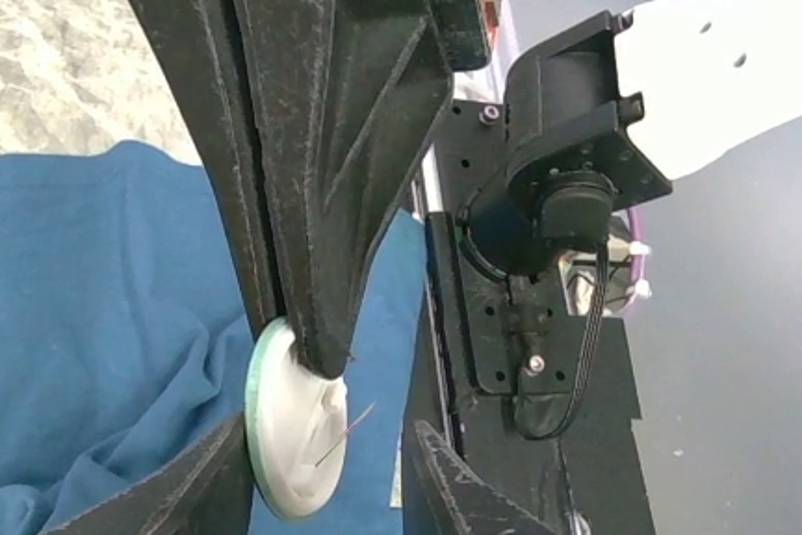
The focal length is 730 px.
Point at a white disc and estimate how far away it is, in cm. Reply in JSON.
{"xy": [294, 407], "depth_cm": 14.4}
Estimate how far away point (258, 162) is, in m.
0.14
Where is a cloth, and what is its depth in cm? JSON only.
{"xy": [0, 339], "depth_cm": 34.8}
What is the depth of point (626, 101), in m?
0.31
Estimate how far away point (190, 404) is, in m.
0.34
